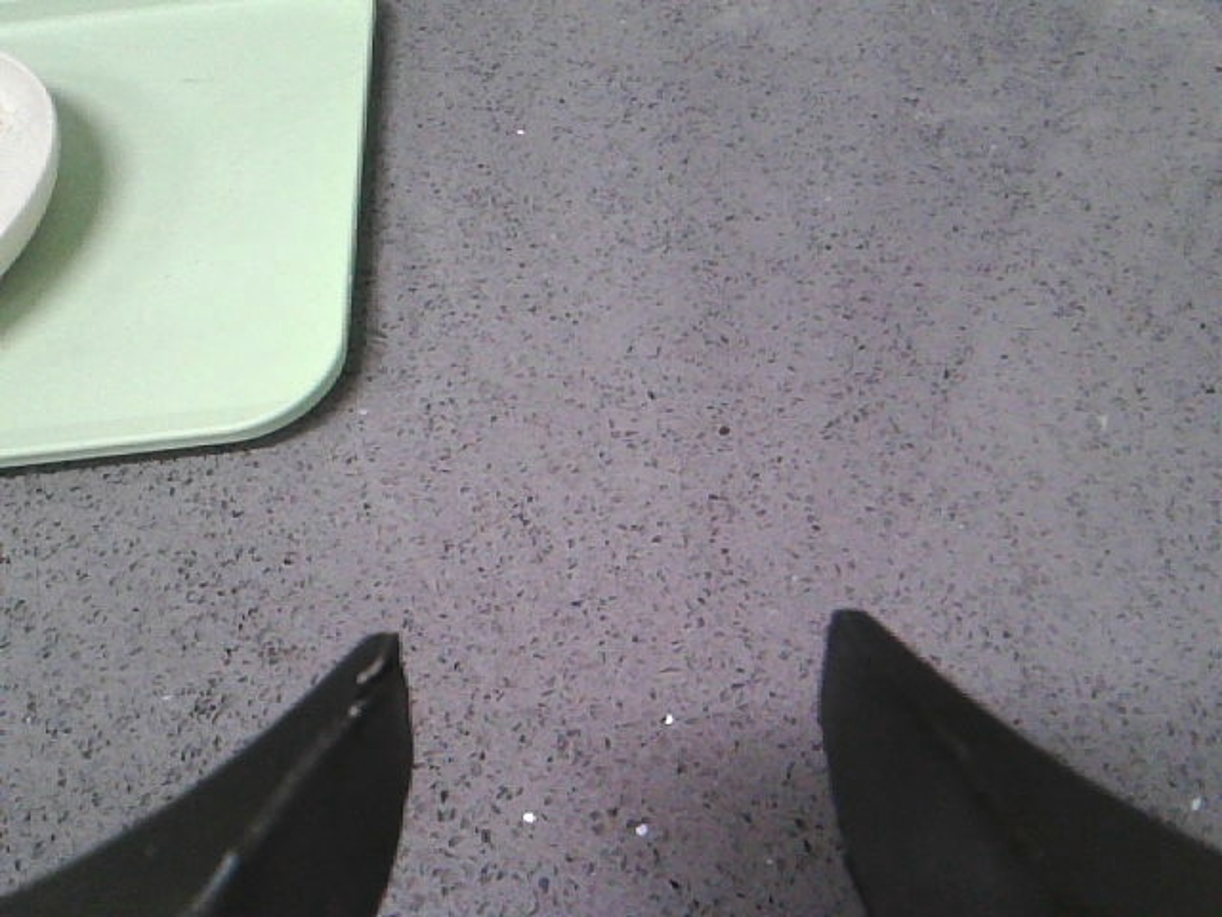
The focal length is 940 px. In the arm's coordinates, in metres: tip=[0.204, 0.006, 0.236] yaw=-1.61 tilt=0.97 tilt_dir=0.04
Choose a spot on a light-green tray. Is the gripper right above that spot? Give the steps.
Light-green tray: pixel (176, 295)
Where the gripper would land: (693, 888)
Offset right in the image ≈ -0.173 m
Offset up in the image ≈ 0.198 m
Image right, in the arm's axes = (cos(yaw), sin(yaw)) = (cos(-1.61), sin(-1.61)) = (-0.039, -0.999)
Image up, in the arm's axes = (-sin(yaw), cos(yaw)) = (0.999, -0.039)
Move = offset right × image right + offset up × image up = -0.173 × (-0.039, -0.999) + 0.198 × (0.999, -0.039) = (0.205, 0.165) m
Target = tip + move = (0.204, 0.006) + (0.205, 0.165) = (0.409, 0.171) m
Length of the move = √(0.205² + 0.165²) = 0.263 m
Lined up (within 0.02 m)? 0.263 ≥ 0.02, so no
